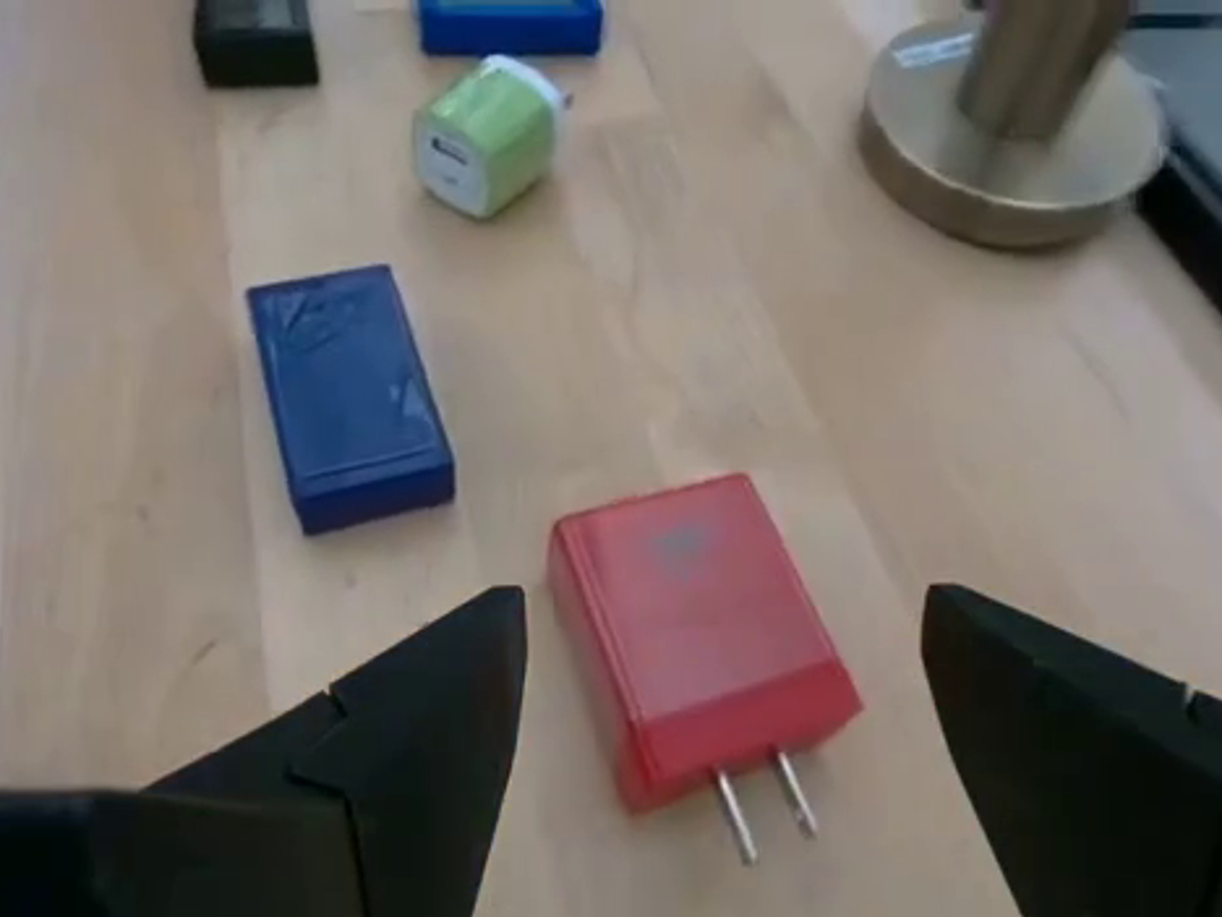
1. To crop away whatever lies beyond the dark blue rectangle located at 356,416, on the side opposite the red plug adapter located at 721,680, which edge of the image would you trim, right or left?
left
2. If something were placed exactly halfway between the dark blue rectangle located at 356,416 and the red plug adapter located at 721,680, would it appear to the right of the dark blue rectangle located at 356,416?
yes
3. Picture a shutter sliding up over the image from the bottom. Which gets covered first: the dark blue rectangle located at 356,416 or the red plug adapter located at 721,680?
the red plug adapter
